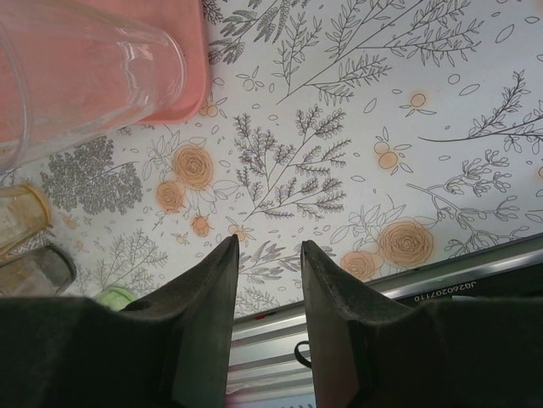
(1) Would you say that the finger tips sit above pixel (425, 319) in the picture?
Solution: yes
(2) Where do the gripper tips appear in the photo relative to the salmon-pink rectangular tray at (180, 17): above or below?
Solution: below
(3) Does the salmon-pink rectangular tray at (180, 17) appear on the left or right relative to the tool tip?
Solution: left
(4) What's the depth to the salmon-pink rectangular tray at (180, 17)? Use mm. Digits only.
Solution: 236
